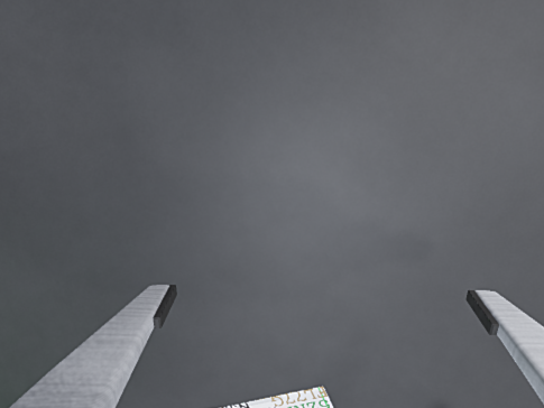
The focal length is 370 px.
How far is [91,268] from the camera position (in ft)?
0.61

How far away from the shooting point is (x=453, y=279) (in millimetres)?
167

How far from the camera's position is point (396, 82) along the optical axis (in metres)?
0.14

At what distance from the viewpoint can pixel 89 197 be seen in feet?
0.56

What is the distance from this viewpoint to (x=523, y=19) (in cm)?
12.2

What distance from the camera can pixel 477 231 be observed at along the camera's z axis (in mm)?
156

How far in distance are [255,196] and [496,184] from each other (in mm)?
99

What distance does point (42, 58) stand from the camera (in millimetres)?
146

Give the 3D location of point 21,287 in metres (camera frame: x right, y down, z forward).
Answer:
(-0.128, 0.042, 0.197)

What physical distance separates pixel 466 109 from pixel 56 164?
0.560 ft

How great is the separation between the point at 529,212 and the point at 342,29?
10.7 cm

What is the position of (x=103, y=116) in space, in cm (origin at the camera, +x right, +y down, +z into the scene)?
(-6.9, -3.7, 15.3)

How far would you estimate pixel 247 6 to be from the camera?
0.426ft

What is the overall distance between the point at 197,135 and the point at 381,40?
7.9 cm

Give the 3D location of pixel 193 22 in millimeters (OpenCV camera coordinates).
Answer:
(-29, -67, 134)

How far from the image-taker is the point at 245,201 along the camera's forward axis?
16.2 cm
